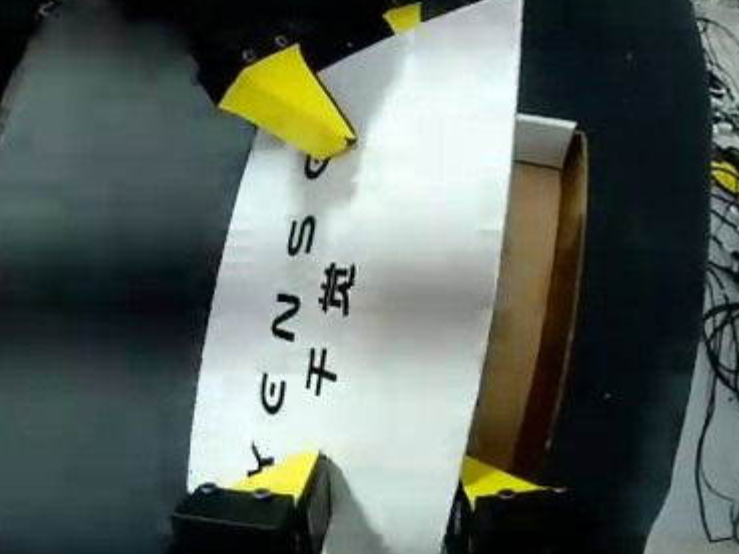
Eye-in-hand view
I'd like the distance from the camera to the lid @ column 365, row 293. [centimeters] I'd say 11.0 centimeters.
How far into the scene is the spot at column 715, row 481, counting from the camera (centimeters)? It's roughly 61.3 centimeters from the lens.
The spot at column 661, row 435 is how far from the camera (centimeters)? 15.5 centimeters from the camera.
From where this photo was taken, how far away is the spot at column 499, row 135 (centimeters)? The camera is 8.9 centimeters from the spot at column 499, row 135.
closer to camera: the spot at column 497, row 369 or the spot at column 257, row 299? The spot at column 257, row 299 is closer.
How much is the distance from the spot at column 661, row 435 to the lid @ column 365, row 293 (centimeters)? Straight line: 16.1 centimeters.
